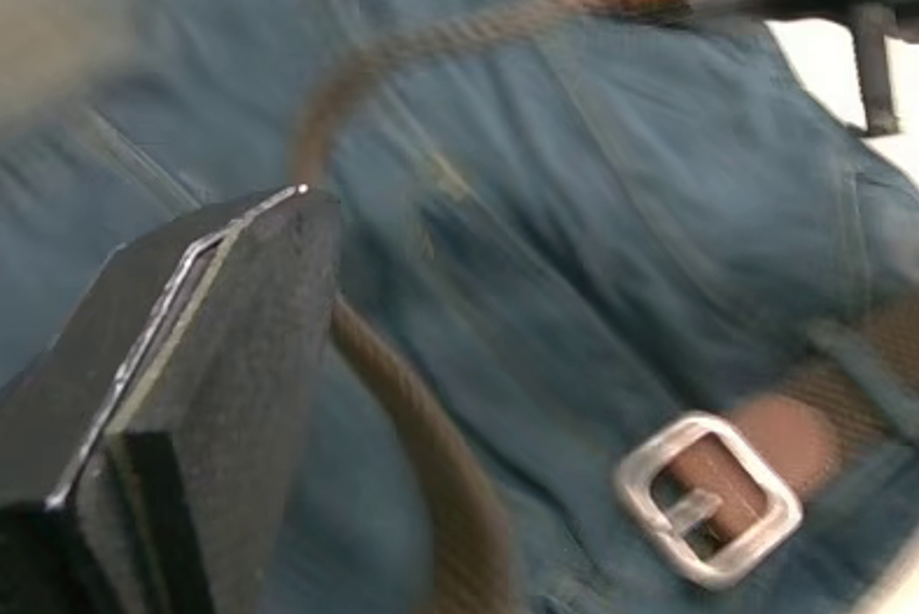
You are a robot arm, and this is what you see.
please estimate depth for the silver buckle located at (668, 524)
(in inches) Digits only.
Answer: 11.0
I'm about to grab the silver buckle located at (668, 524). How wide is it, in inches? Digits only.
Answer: 1.9
